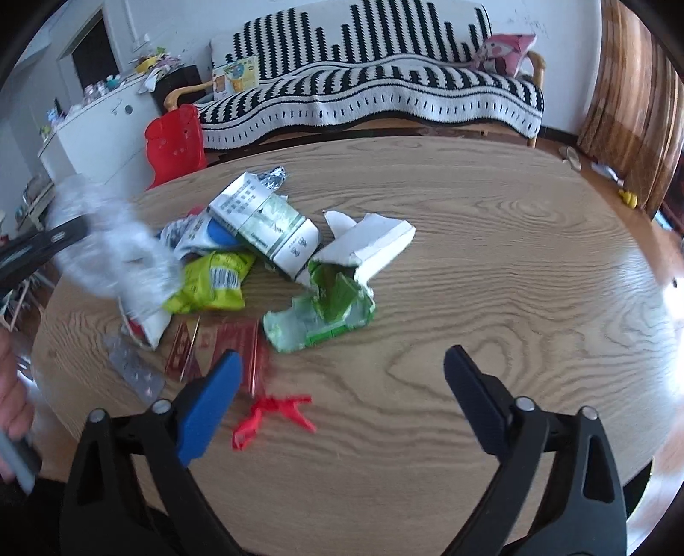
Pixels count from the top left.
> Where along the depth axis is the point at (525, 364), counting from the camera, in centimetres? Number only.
15.5
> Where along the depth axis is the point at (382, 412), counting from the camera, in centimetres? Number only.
15.7
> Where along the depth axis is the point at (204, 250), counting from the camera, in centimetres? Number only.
21.7
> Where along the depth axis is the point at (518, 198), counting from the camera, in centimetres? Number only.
26.4
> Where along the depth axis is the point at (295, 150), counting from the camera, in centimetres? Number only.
41.5
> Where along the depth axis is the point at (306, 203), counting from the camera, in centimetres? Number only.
30.6
